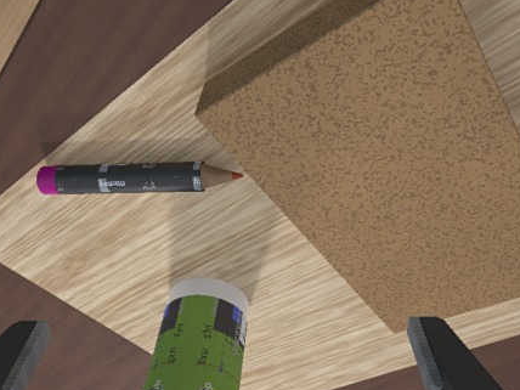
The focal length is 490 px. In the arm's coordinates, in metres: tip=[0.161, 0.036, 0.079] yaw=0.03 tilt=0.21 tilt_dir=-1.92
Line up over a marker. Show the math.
Marker: pixel (131, 177)
Going straight down, the gripper lands at: (263, 86)
Offset right in the picture ≈ -0.075 m
Offset up in the picture ≈ -0.068 m
Picture right, in the arm's axes = (cos(yaw), sin(yaw)) = (cos(0.03), sin(0.03)) = (1.000, 0.030)
Picture up, in the arm's axes = (-sin(yaw), cos(yaw)) = (-0.030, 1.000)
Move = offset right × picture right + offset up × picture up = -0.075 × (1.000, 0.030) + (-0.068) × (-0.030, 1.000) = (-0.073, -0.070) m
Target = tip + move = (0.161, 0.036) + (-0.073, -0.070) = (0.088, -0.034) m
Length of the move = √((-0.073)² + (-0.070)²) = 0.101 m
Lined up already (within 0.02 m)? 0.101 ≥ 0.02, so no
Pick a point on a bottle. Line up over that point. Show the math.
Bottle: pixel (198, 351)
Going straight down, the gripper lands at: (263, 86)
Offset right in the picture ≈ -0.041 m
Offset up in the picture ≈ -0.172 m
Picture right, in the arm's axes = (cos(yaw), sin(yaw)) = (cos(0.03), sin(0.03)) = (1.000, 0.030)
Picture up, in the arm's axes = (-sin(yaw), cos(yaw)) = (-0.030, 1.000)
Move = offset right × picture right + offset up × picture up = -0.041 × (1.000, 0.030) + (-0.172) × (-0.030, 1.000) = (-0.036, -0.173) m
Target = tip + move = (0.161, 0.036) + (-0.036, -0.173) = (0.125, -0.137) m
Length of the move = √((-0.036)² + (-0.173)²) = 0.177 m
Lined up already (within 0.02 m)? 0.177 ≥ 0.02, so no
